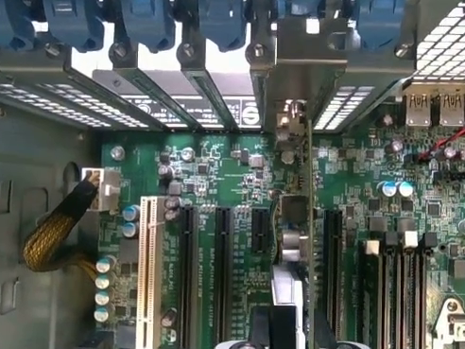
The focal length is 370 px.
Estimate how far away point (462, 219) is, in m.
0.210
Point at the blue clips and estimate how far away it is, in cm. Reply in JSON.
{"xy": [146, 12], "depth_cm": 9.5}
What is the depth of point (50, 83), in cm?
12.2
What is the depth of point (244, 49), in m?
0.109
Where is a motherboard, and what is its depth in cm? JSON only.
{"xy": [213, 174], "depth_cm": 21.8}
